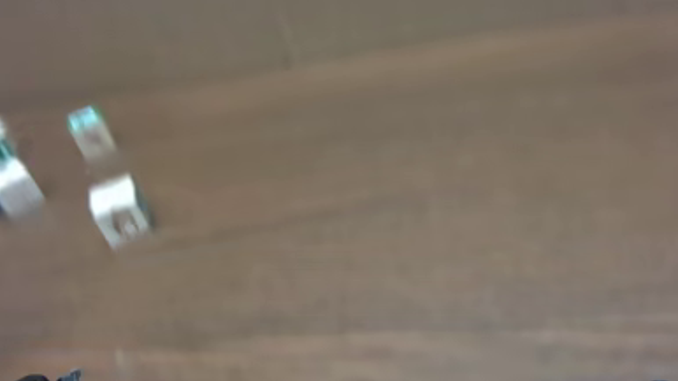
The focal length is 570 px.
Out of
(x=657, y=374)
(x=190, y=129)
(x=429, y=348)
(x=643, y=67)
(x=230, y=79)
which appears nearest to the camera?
(x=657, y=374)

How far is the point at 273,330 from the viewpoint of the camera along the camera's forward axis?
12.07 inches

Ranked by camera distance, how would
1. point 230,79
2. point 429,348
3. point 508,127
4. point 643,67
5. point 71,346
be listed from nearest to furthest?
point 429,348 < point 71,346 < point 508,127 < point 643,67 < point 230,79

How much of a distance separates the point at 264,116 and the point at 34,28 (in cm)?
30.7

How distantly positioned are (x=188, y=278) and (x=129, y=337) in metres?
0.051

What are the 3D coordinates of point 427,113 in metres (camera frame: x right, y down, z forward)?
(0.072, -0.062, 0.461)

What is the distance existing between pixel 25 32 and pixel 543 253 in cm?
60.0

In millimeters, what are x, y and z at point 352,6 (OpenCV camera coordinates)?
(13, -180, 561)

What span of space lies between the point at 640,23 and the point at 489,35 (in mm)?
135

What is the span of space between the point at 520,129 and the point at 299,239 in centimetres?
18.1

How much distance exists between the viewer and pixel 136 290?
0.361m

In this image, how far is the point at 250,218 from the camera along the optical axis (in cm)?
39.6

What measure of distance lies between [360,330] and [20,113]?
0.560 m

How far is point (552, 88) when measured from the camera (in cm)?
44.9

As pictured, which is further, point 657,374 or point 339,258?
point 339,258

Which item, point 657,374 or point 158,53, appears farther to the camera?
point 158,53

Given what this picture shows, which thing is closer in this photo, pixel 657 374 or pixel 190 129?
pixel 657 374

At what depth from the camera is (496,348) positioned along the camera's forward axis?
0.265 metres

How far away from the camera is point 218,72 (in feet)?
2.059

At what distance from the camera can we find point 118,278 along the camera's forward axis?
37.5cm

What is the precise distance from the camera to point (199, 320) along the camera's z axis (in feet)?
1.069

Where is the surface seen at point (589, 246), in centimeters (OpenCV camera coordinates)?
(13.6, 3.1, 30.3)

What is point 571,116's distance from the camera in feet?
1.346
